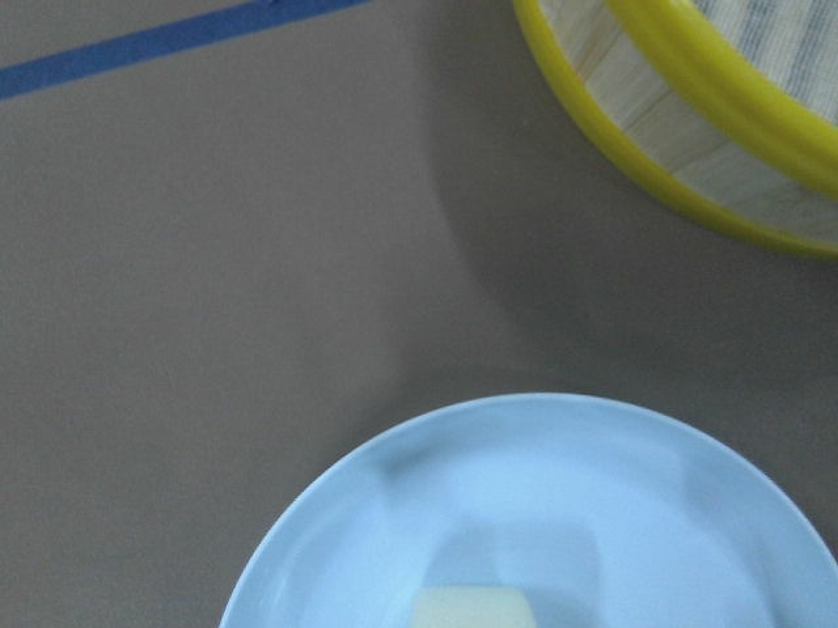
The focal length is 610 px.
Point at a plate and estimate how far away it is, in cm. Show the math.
Position in the image: (393, 522)
Edges: (286, 510), (800, 510)
Apparent size = 800 - 286 = 514 px
Real size ~ 13.9 cm
Distance from the camera = focal length * real size / apparent size = 610 * 13.9 / 514 = 16.5 cm
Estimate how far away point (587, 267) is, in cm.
18.8
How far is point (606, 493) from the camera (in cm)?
18.4
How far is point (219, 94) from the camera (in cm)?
18.7
